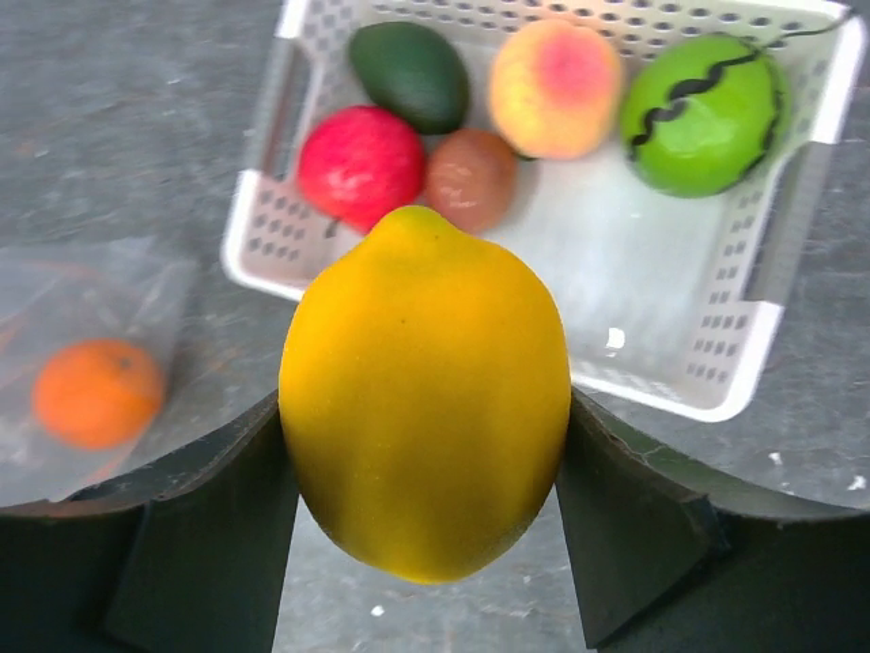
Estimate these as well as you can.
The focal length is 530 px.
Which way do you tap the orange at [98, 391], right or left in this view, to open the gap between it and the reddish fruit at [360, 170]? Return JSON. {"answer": "left"}
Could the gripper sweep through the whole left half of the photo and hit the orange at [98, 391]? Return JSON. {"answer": "yes"}
